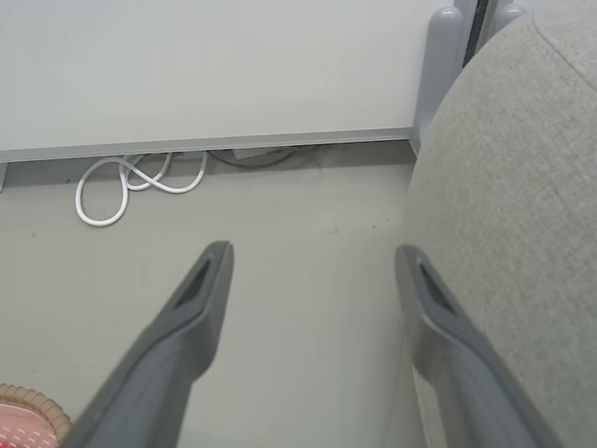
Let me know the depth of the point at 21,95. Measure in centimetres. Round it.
55

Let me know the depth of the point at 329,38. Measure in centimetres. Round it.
50

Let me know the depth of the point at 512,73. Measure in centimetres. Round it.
20

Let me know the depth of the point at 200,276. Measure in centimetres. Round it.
9

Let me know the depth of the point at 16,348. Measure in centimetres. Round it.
47

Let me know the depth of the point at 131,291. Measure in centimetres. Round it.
51

